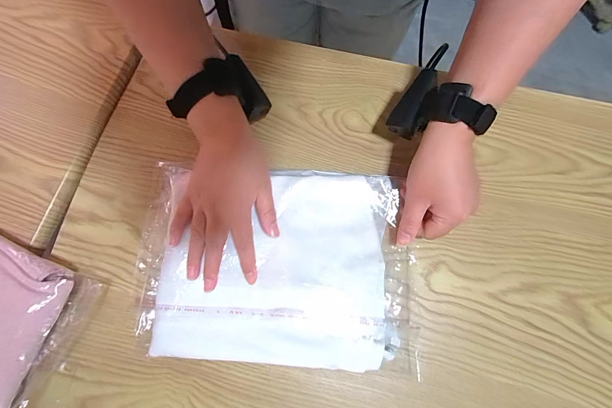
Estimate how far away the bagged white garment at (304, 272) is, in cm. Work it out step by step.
Edge pixels: (139, 267), (408, 267)
True span ≈ 28.9 cm
Span in the image = 408 − 139 = 269 px
Focal length ≈ 310 px
Distance = focal length × true span / span in the image = 310 × 28.9 / 269 = 33.3 cm
